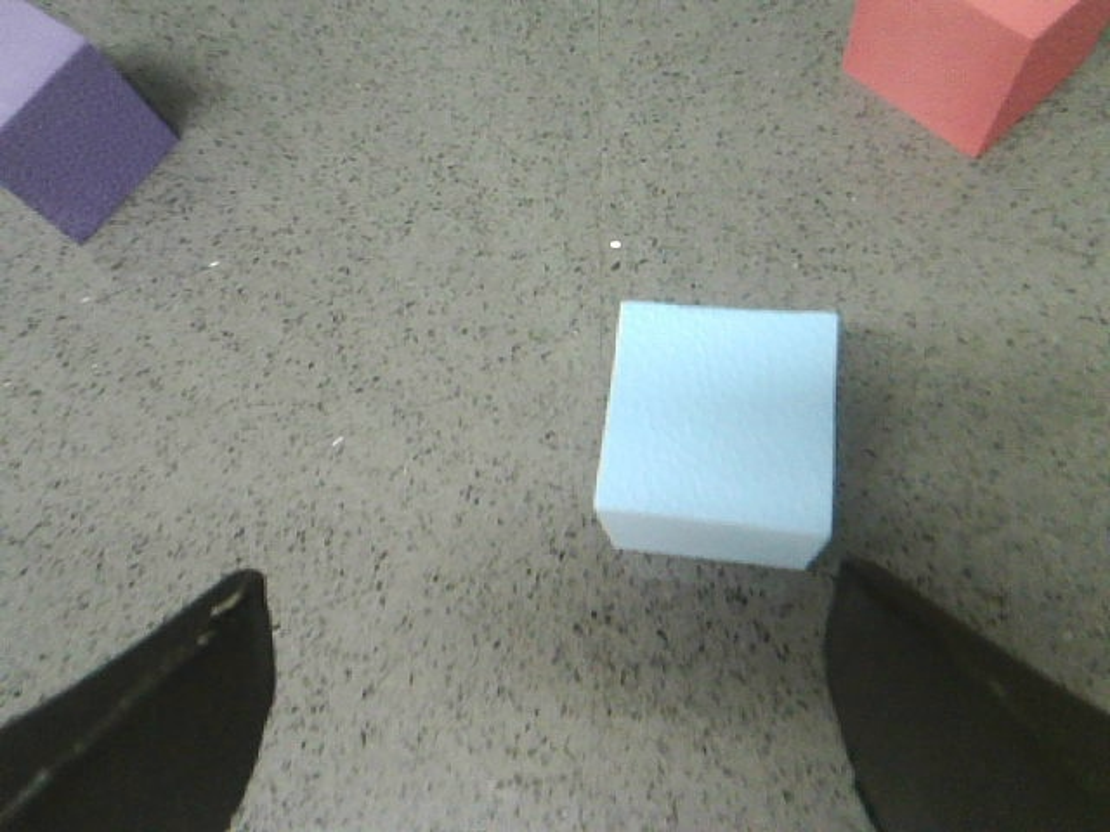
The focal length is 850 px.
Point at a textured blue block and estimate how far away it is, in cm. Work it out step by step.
Position in the image: (718, 446)
Edges: (606, 428), (833, 441)
Span in pixels = √((833 − 606)² + (441 − 428)²) = 227 px
Physical span ≈ 5.8 cm
Distance = focal length × physical span ÷ span in pixels = 850 × 5.8 ÷ 227 = 21.7 cm
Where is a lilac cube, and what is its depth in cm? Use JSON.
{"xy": [82, 139], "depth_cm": 32.8}
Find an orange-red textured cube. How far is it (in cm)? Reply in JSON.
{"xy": [965, 65], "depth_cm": 27.6}
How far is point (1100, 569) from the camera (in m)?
0.253
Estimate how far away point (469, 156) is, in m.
0.339
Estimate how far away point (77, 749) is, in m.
0.073
